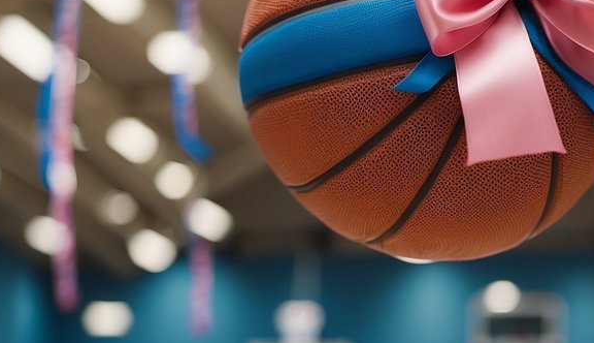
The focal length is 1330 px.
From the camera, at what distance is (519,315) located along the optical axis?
23.5 meters

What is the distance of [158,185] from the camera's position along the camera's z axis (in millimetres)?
20131

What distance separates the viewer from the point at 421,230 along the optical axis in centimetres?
210

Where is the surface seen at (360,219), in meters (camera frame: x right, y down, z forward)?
(0.10, 0.08, 2.14)

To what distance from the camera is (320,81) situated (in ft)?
6.64

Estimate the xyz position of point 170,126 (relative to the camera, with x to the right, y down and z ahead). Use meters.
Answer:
(-1.79, -0.63, 18.97)

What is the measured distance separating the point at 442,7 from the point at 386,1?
19 centimetres

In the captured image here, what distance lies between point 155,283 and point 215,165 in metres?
4.97

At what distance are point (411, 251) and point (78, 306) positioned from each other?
77.5ft

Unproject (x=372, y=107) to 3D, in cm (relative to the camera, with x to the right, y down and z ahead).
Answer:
(11, -9, 195)

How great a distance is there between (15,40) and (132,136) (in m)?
3.43

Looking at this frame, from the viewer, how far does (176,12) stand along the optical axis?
15065 millimetres

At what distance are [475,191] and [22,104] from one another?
1619 centimetres

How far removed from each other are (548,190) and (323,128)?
1.21ft

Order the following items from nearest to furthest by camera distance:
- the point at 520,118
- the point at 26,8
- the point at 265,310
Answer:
1. the point at 520,118
2. the point at 26,8
3. the point at 265,310

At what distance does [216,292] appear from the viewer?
970 inches

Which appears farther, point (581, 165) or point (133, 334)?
point (133, 334)

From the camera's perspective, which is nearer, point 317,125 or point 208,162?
point 317,125

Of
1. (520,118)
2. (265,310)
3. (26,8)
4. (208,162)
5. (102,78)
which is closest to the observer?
(520,118)

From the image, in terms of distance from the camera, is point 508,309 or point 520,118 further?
point 508,309

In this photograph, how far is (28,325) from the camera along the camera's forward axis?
23.8 m

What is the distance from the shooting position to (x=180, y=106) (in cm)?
1257

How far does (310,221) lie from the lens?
23.7 metres
